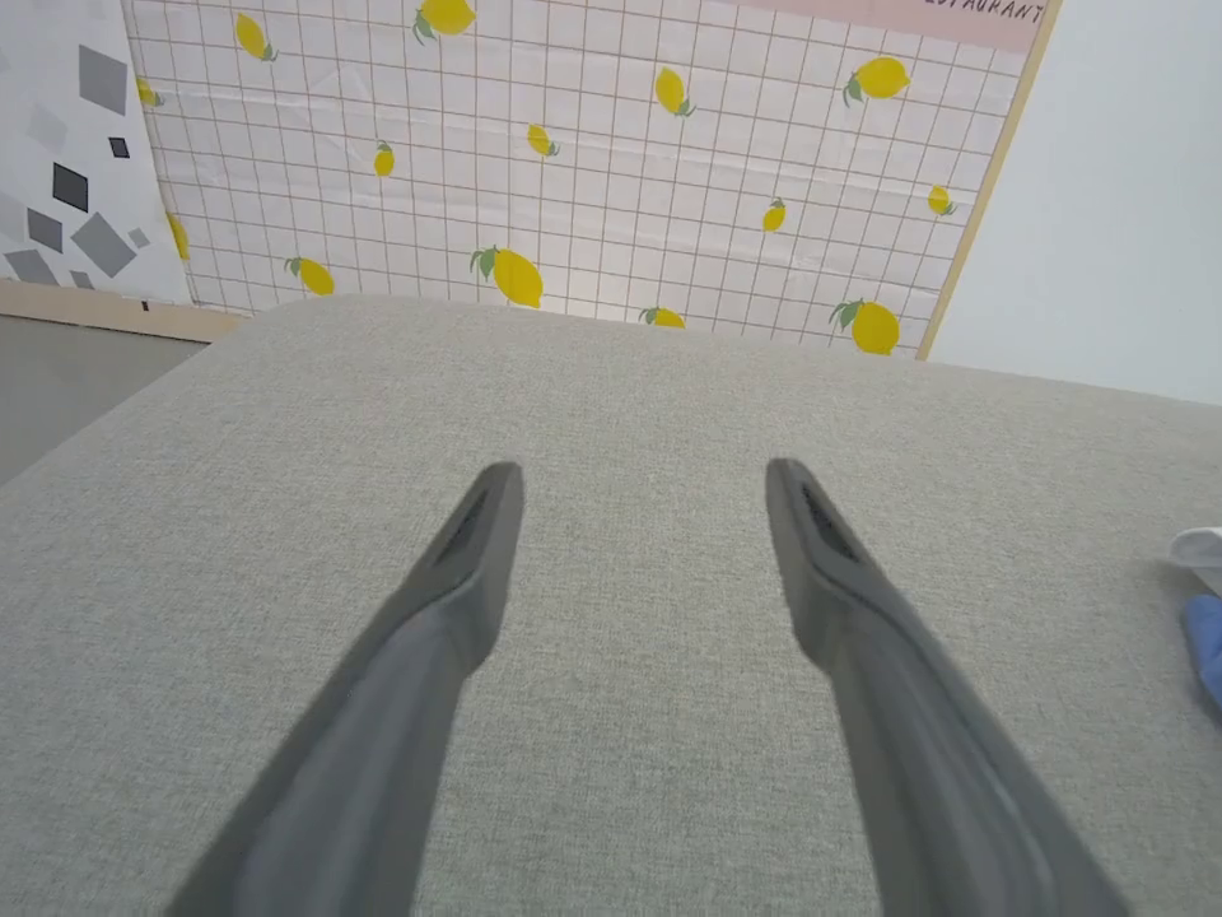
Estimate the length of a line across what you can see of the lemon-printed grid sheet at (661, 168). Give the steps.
Actual span: about 125.8 cm
Edges: (152, 136), (978, 188)
Apparent span = sqrt((978 - 152)^2 + (188 - 136)^2) = 828 px
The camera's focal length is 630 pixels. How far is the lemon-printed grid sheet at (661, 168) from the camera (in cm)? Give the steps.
Distance = focal length * actual span / apparent span = 630 * 125.8 / 828 = 95.7 cm
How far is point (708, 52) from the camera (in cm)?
83.8
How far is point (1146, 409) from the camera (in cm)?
48.1
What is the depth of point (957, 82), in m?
0.836
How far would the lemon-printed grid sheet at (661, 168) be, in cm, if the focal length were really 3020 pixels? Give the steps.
Distance = focal length * actual span / apparent span = 3020 * 125.8 / 828 = 458.8 cm
